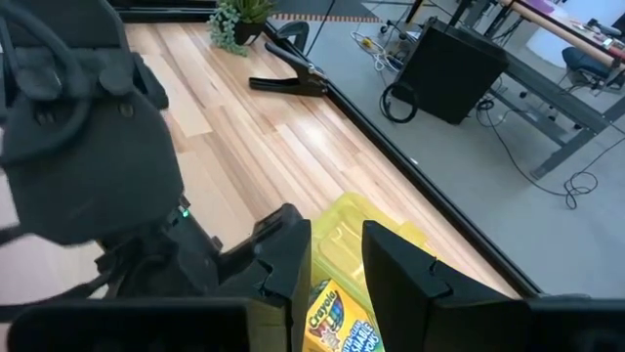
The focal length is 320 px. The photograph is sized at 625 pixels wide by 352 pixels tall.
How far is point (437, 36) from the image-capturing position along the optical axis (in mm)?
2044

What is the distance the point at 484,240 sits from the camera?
492mm

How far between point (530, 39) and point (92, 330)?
4218mm

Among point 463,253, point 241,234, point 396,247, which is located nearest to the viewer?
point 396,247

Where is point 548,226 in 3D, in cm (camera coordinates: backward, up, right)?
(-207.9, -30.9, 157.9)

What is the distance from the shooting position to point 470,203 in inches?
77.09

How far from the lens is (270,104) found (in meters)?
0.553

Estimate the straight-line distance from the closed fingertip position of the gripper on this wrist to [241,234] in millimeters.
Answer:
287

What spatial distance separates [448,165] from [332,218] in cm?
194.8

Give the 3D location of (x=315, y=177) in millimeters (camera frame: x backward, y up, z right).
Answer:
(-475, 3, 9)

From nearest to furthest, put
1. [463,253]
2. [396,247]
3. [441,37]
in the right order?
[396,247]
[463,253]
[441,37]

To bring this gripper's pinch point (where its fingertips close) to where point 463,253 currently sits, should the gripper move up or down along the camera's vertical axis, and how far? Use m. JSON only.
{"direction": "down", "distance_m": 0.094}

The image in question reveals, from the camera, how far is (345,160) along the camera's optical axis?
520mm

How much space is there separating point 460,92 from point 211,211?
2326mm

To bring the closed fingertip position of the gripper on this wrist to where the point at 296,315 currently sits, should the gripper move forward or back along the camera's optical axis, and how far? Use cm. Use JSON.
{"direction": "back", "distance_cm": 4.2}

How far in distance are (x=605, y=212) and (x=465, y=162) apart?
1.268 m

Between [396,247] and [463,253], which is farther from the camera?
[463,253]

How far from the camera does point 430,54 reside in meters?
2.130

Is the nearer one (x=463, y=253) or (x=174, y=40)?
(x=463, y=253)

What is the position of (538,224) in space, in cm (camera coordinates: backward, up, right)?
(-205.2, -29.3, 149.4)

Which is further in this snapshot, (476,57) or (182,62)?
(476,57)

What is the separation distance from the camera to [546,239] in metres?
1.983

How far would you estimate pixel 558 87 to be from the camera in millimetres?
2308

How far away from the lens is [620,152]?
10.521 feet

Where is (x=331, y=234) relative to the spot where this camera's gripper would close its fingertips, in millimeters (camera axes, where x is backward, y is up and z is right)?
(-304, -53, 17)

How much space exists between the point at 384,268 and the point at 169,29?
2.201 ft

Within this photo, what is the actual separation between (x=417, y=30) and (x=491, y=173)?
165.5 cm
